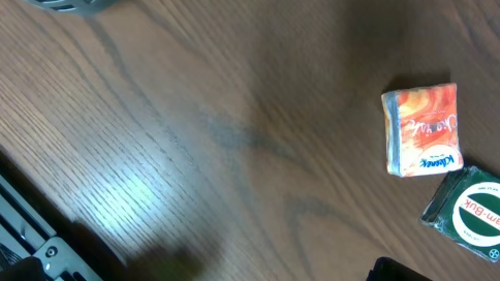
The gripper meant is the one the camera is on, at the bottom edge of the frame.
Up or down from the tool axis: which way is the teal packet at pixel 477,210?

Down.

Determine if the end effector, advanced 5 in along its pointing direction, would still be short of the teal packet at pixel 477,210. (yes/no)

Yes.

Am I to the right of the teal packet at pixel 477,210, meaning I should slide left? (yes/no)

No.

